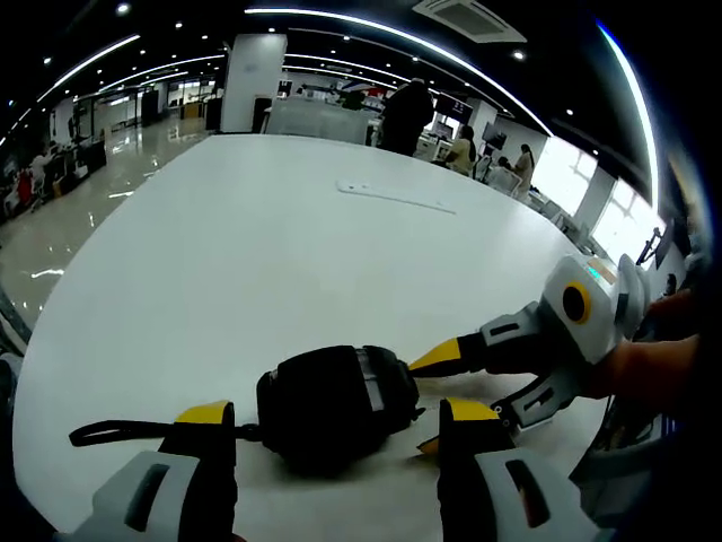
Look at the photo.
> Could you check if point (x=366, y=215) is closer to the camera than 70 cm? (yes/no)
Yes.
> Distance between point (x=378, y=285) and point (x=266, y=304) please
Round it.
Around 12 cm, point to point.
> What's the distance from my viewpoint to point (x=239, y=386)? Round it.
Around 15 cm.
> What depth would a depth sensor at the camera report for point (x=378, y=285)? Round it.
27 cm.
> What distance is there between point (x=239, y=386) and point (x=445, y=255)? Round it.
It's about 33 cm.
